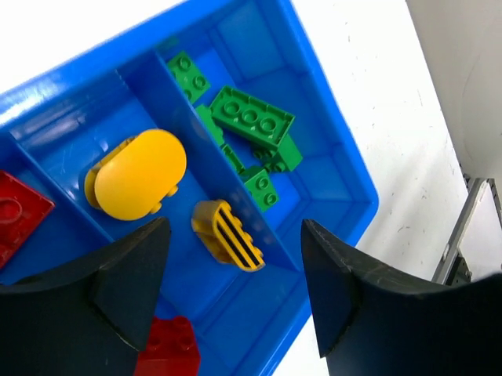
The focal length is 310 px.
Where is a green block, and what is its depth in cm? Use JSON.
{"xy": [263, 124], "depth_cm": 24.4}
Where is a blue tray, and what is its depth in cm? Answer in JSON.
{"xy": [58, 103], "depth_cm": 12.4}
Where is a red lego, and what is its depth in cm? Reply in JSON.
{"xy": [25, 207], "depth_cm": 16.1}
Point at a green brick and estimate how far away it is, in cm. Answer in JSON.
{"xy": [255, 178], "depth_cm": 23.8}
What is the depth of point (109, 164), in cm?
17.5
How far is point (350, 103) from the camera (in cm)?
37.1
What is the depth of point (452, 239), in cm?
56.4
